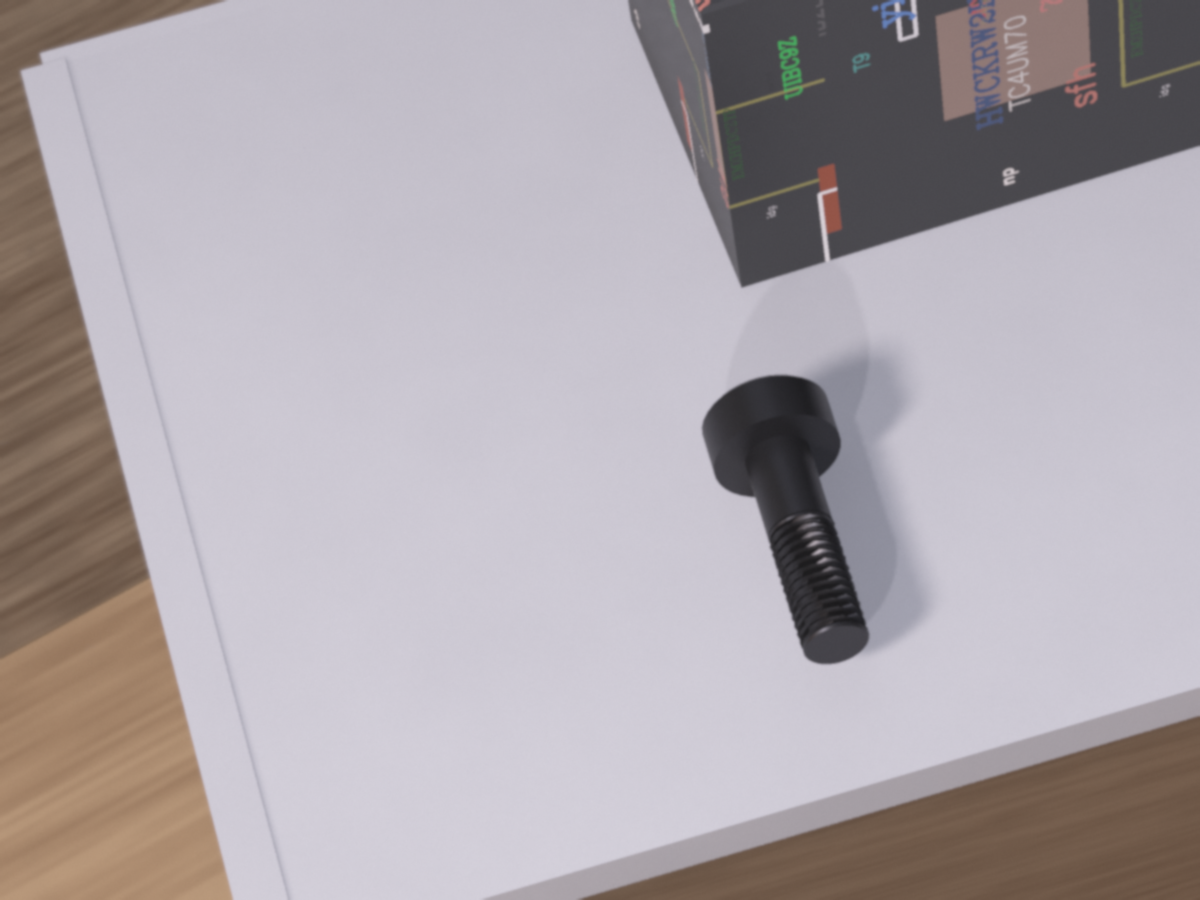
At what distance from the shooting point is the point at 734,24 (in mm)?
755

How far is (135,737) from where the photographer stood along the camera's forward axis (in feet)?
3.838

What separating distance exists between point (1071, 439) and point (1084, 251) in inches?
1.65

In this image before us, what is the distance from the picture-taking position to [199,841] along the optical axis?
1149 millimetres

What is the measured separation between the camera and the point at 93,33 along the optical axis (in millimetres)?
2526

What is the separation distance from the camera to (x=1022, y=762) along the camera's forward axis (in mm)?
755

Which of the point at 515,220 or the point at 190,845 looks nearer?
the point at 515,220

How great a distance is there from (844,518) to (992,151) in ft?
0.244

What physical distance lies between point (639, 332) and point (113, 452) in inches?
61.59

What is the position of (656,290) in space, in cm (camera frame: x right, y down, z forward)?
(1.0, -2.9, 81.4)

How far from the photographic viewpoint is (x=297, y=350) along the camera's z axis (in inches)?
32.11

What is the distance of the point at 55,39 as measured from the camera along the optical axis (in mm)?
2527

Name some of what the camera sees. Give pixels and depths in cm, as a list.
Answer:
- bolt (782,471): 76.6 cm

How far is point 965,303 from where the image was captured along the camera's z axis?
804mm

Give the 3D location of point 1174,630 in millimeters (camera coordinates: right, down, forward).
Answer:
(97, 31, 759)

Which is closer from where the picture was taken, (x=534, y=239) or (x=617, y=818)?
(x=617, y=818)

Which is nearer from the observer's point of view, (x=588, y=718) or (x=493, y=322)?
(x=588, y=718)

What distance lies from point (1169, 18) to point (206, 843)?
449mm
